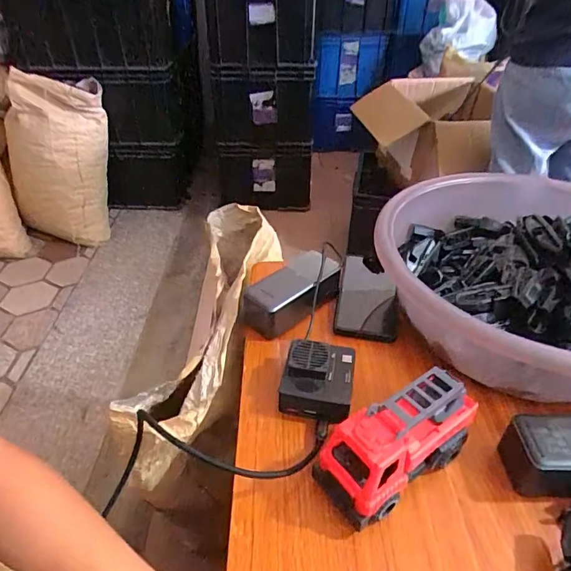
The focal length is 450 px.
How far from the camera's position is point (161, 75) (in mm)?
2067

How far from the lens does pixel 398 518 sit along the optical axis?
37.0 cm

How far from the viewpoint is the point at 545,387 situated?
1.386 feet

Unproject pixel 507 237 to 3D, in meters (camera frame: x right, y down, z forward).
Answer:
(0.280, -0.061, 0.564)

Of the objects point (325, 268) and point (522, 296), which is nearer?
point (522, 296)

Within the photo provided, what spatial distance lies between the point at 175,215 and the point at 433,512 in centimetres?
205.9

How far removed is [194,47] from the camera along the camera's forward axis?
2.45 metres

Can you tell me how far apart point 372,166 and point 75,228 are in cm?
138.9

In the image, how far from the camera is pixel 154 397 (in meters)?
0.50

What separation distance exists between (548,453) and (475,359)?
0.11 metres

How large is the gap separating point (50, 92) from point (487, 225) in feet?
5.87

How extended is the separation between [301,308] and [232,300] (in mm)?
93

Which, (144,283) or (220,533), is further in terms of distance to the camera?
(144,283)

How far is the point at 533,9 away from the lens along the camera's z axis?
1362mm

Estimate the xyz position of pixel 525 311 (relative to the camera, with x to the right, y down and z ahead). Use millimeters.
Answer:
(242, 27, 450)

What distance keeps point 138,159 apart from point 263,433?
2093 millimetres

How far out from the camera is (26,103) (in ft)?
5.84

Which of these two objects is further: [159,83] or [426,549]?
[159,83]

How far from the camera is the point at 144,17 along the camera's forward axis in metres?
2.07

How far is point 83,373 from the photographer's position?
138.5cm

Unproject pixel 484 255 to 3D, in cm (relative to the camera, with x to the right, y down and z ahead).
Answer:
(24.6, -3.7, 55.2)

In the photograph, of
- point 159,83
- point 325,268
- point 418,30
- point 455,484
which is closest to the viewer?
point 455,484

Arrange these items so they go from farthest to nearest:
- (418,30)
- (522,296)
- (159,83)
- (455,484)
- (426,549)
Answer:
(159,83) → (418,30) → (522,296) → (455,484) → (426,549)
